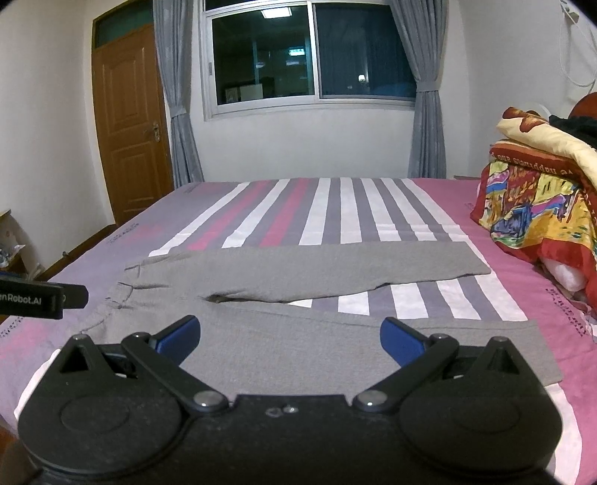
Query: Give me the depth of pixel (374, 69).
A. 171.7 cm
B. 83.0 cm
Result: A
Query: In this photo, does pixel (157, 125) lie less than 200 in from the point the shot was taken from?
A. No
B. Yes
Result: B
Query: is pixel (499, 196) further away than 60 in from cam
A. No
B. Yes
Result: A
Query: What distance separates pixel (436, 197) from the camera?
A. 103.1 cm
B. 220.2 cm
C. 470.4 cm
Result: A
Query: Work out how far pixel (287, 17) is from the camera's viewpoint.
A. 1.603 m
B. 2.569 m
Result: A
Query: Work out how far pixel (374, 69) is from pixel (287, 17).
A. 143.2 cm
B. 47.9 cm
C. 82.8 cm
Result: C
